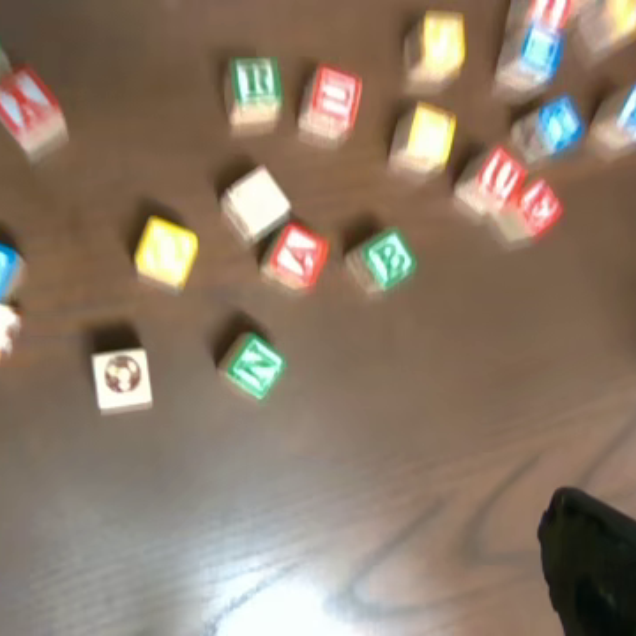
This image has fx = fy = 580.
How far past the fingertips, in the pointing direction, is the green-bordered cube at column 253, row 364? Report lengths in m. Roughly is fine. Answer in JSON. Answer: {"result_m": 0.23}
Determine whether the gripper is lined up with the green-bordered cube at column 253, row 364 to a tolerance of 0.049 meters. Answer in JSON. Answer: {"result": false}
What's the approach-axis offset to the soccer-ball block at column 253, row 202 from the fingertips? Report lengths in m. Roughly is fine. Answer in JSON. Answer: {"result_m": 0.27}
